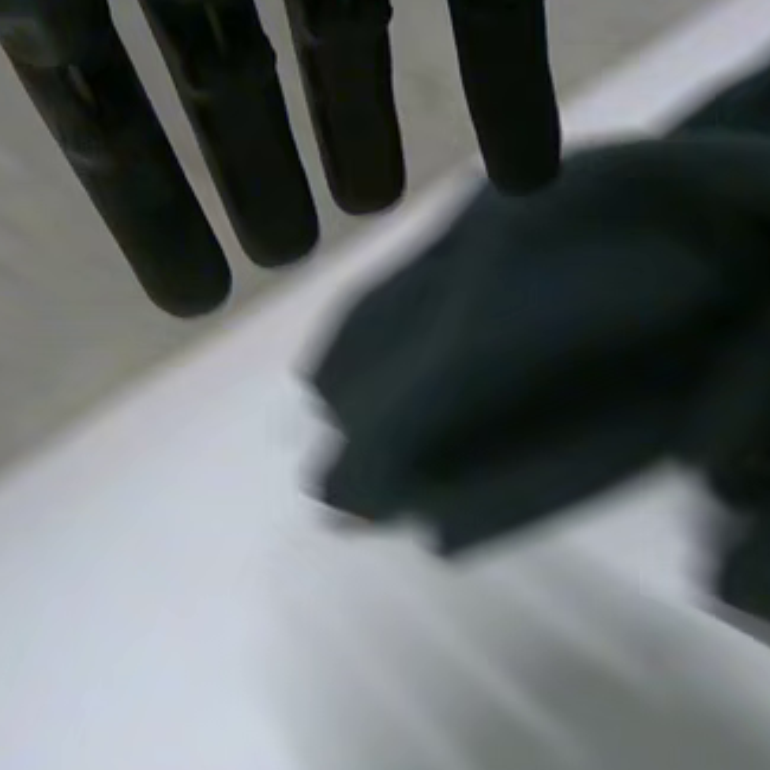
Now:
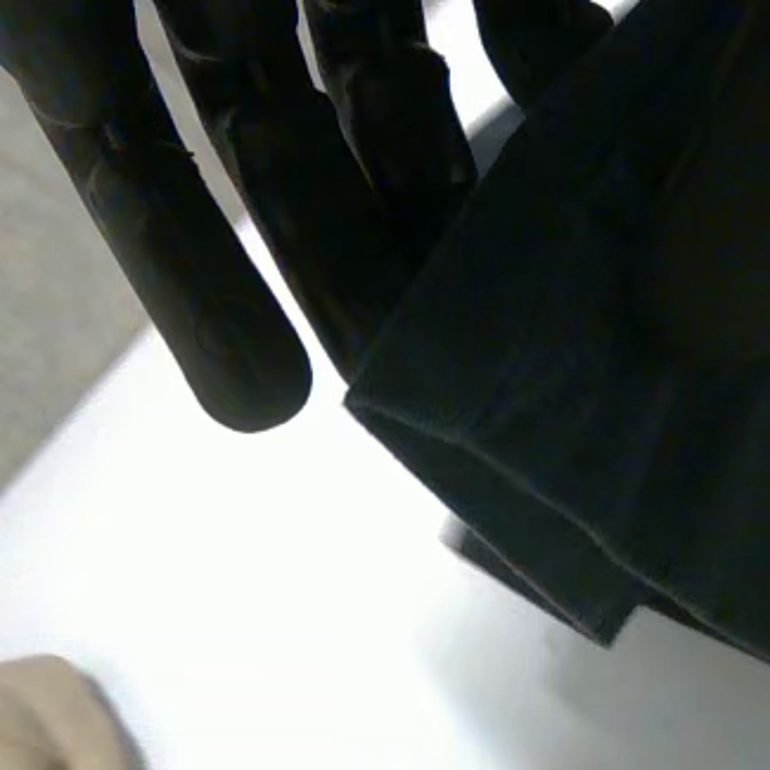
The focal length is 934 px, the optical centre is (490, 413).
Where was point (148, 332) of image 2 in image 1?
[101, 421]
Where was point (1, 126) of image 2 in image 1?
[14, 191]
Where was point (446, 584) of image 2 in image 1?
[229, 766]
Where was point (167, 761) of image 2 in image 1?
out of view
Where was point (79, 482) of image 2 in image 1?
out of view
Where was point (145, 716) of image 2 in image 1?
out of view
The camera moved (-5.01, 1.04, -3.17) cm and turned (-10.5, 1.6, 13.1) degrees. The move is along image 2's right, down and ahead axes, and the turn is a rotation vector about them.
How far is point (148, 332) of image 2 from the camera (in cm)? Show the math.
Same point in image 1: (101, 421)
Lens distortion: small
Corrected for the turn = (101, 421) rotated by (10.5, -1.6, -13.1) degrees = (60, 342)
Shift in x = 60 - 148 = -88 px
Pixels from centre = 60 - 490 = -430 px
Depth = (focal length × move right - pixels from centre × move ahead) / shift = (934 × (-5.01) - (-430) × (-3.17)) / (-88) = (-4679.34 - 1363.1) / (-88) = -6042.44 / (-88) = 68.7 cm
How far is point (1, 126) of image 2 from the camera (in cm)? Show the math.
Same point in image 1: (14, 191)
Lens distortion: small
Corrected for the turn = (14, 191) rotated by (10.5, -1.6, -13.1) degrees = (-106, 125)
Shift in x = -106 - 1 = -107 px
Pixels from centre = -106 - 490 = -596 px
Depth = (focal length × move right - pixels from centre × move ahead) / shift = (934 × (-5.01) - (-596) × (-3.17)) / (-107) = (-4679.34 - 1889.32) / (-107) = -6568.66 / (-107) = 61.4 cm
